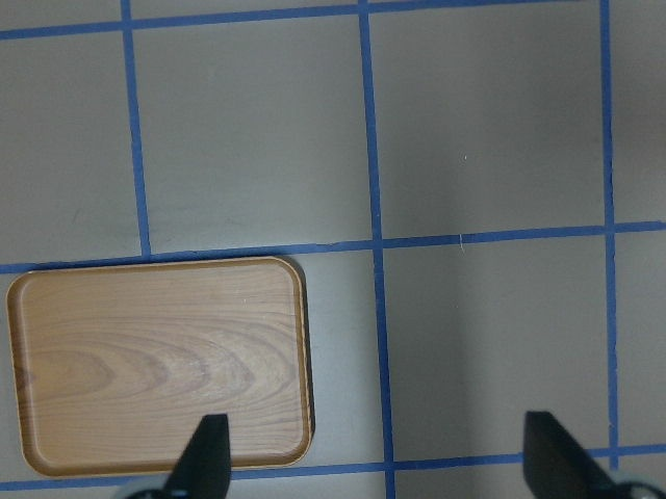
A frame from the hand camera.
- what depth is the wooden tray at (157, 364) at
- 51.2 centimetres
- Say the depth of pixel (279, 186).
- 50.2 centimetres
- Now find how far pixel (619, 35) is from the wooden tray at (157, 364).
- 59.0 centimetres
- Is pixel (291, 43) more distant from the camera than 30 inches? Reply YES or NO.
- NO
